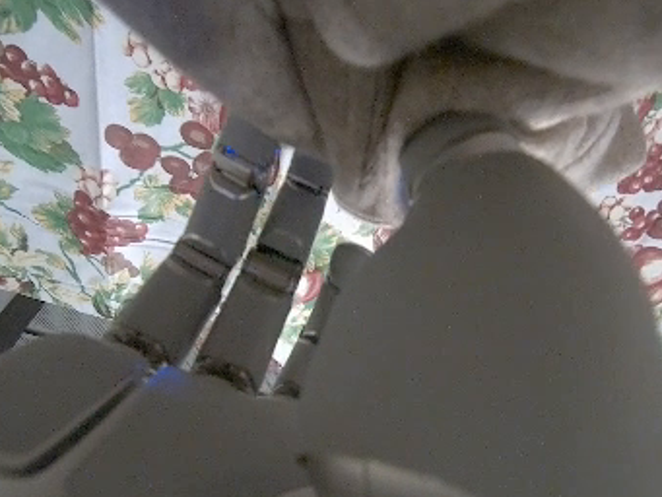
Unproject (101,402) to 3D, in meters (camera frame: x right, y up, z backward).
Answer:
(-0.033, -0.021, -0.064)

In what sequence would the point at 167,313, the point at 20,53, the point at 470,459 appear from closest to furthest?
the point at 470,459
the point at 167,313
the point at 20,53

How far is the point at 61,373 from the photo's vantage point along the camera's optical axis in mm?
67

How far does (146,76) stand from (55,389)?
47.5 cm

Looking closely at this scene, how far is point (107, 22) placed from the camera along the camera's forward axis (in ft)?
1.473

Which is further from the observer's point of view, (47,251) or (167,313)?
(47,251)

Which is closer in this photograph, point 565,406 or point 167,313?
point 565,406

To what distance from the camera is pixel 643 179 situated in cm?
51.4

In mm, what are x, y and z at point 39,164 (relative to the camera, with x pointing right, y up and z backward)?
(-324, 84, -524)

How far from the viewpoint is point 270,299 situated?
11.7cm

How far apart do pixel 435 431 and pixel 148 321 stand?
3.01 inches

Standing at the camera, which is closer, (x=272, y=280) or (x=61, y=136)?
(x=272, y=280)

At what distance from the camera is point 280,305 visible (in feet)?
0.389

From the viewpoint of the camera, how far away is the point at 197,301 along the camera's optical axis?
108 mm

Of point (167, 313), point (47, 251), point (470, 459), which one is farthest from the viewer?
point (47, 251)

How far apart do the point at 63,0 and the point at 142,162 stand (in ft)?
0.482

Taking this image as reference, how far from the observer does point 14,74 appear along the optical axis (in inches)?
18.68

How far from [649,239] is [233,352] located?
629mm

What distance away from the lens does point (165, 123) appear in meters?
0.505

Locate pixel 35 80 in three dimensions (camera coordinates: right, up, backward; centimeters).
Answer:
(-29.2, 15.1, -47.5)

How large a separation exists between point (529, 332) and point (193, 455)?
0.046m

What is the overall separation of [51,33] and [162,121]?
0.366 ft

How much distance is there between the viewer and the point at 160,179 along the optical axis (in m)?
0.537
